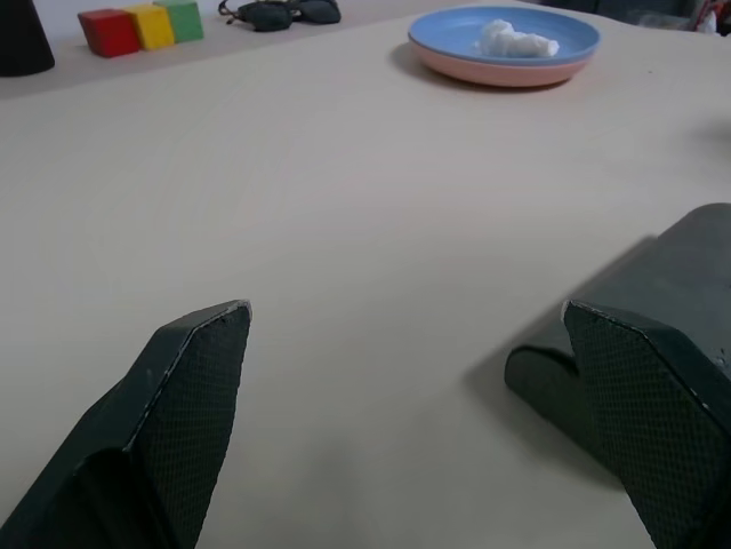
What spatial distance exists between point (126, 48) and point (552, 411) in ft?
2.038

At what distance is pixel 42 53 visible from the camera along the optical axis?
500mm

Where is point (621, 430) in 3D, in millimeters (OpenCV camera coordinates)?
(45, 27, 79)

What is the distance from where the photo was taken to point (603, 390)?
0.086 m

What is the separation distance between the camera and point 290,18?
647mm

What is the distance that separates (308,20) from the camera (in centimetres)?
65.6

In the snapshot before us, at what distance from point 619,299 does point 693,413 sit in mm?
135

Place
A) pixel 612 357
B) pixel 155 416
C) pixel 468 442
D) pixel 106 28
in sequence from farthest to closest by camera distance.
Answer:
pixel 106 28 → pixel 468 442 → pixel 612 357 → pixel 155 416

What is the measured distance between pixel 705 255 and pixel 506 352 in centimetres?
10.7

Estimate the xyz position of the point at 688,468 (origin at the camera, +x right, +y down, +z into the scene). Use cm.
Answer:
(4.5, 2.7, 6.2)

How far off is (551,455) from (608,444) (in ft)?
0.272

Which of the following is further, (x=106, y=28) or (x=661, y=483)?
(x=106, y=28)

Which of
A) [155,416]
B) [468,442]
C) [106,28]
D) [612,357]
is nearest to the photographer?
[155,416]

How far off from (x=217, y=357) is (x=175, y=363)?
15 mm

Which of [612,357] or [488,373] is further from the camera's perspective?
[488,373]

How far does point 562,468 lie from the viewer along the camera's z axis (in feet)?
0.506

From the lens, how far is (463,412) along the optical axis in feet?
0.568

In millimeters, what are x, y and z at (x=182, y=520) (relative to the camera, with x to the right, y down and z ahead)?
(-27, 36, 65)

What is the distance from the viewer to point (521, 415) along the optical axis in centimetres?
17.1

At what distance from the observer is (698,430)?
0.199 feet

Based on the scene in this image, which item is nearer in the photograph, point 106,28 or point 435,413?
point 435,413

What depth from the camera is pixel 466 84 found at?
0.450m

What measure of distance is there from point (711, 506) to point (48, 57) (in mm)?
669
